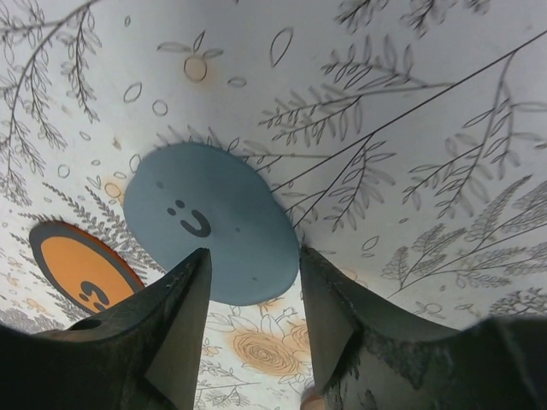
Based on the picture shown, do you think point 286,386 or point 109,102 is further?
point 286,386

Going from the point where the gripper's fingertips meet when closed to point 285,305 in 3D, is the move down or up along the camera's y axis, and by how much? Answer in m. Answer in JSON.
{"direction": "down", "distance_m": 0.028}

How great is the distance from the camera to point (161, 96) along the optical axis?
12.7 centimetres

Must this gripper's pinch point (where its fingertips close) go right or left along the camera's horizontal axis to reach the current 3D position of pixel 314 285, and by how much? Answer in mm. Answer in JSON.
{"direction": "right", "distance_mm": 20}

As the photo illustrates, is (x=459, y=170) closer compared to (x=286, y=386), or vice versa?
(x=459, y=170)

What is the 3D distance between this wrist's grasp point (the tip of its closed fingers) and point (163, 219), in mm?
48

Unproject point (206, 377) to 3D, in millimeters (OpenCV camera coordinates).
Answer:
(-48, 121, 256)

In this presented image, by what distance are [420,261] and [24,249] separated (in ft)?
0.768

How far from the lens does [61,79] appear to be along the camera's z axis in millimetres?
136

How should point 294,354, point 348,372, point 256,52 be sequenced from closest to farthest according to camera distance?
1. point 348,372
2. point 256,52
3. point 294,354

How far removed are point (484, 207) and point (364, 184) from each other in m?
0.036

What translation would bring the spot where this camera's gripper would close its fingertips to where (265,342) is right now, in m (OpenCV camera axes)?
(0.003, 0.056, 0.054)

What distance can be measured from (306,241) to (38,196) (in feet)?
0.472

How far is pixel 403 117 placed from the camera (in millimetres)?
107

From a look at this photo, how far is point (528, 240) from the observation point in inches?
4.64

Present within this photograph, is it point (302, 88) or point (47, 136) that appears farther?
point (47, 136)

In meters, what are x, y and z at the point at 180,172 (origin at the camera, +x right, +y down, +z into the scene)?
(-0.037, -0.013, 0.145)

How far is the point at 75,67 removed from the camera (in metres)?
0.131

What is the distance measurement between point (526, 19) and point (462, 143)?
0.032m

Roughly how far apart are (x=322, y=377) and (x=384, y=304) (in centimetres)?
3.0

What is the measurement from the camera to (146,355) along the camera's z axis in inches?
2.53

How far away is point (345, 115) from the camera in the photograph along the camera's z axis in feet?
0.366

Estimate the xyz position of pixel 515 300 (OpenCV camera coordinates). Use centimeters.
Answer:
(8.6, 3.4, 13.4)

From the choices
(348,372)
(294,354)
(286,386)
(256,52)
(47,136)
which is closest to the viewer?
(348,372)

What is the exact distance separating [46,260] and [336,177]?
0.638ft

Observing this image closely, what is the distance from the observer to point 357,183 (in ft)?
0.409

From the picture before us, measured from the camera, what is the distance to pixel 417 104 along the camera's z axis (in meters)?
0.104
